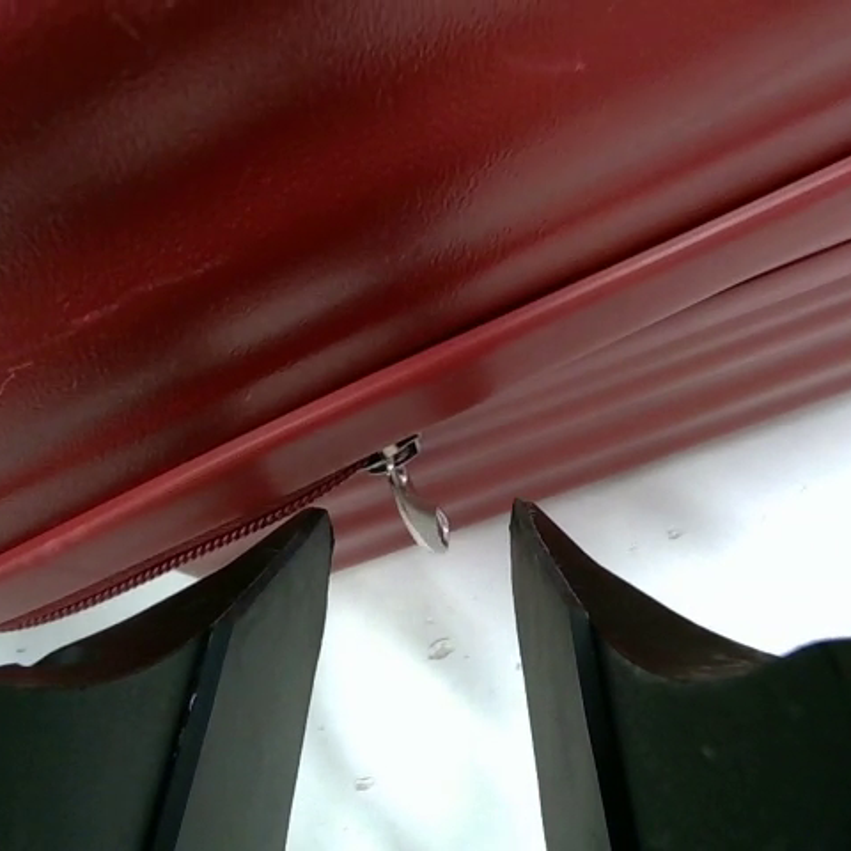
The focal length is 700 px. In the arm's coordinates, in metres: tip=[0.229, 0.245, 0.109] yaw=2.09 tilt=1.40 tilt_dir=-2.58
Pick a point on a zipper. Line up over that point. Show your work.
Zipper: pixel (112, 585)
Going straight down, the gripper lands at: (420, 521)
Error right in the image ≈ -0.052 m
Error up in the image ≈ -0.018 m
Image right, in the arm's axes = (cos(yaw), sin(yaw)) = (cos(2.09), sin(2.09)) = (-0.496, 0.868)
Image up, in the arm's axes = (-sin(yaw), cos(yaw)) = (-0.868, -0.496)
Move = error right × image right + error up × image up = -0.052 × (-0.496, 0.868) + (-0.018) × (-0.868, -0.496) = (0.041, -0.036) m
Target = tip + move = (0.229, 0.245) + (0.041, -0.036) = (0.270, 0.209) m
Length of the move = √(0.041² + (-0.036)²) = 0.055 m
Already lined up (within 0.02 m)? 0.055 ≥ 0.02, so no
